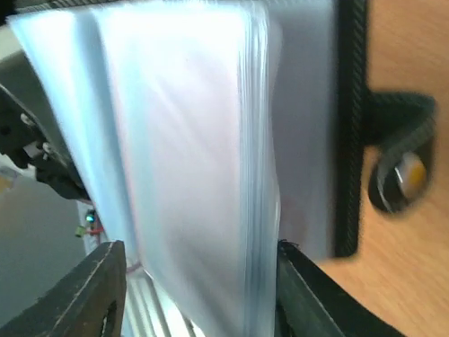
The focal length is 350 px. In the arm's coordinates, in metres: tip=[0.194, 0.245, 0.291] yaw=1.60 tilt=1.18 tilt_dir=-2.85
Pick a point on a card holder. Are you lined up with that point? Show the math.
Card holder: pixel (359, 128)
Going straight down, the gripper lands: below the image
Gap right in the image: about 0.049 m
Gap up in the image: about 0.040 m
Image right, in the arm's axes = (cos(yaw), sin(yaw)) = (cos(1.60), sin(1.60)) = (-0.029, 1.000)
Image up, in the arm's axes = (-sin(yaw), cos(yaw)) = (-1.000, -0.029)
Move = gap right * image right + gap up * image up = 0.049 * (-0.029, 1.000) + 0.040 * (-1.000, -0.029) = (-0.041, 0.048) m
New position = tip + move = (0.194, 0.245) + (-0.041, 0.048) = (0.153, 0.293) m
Length of the move = sqrt((-0.041)^2 + 0.048^2) = 0.063 m
Lined up (within 0.02 m)? 0.063 >= 0.02, so no
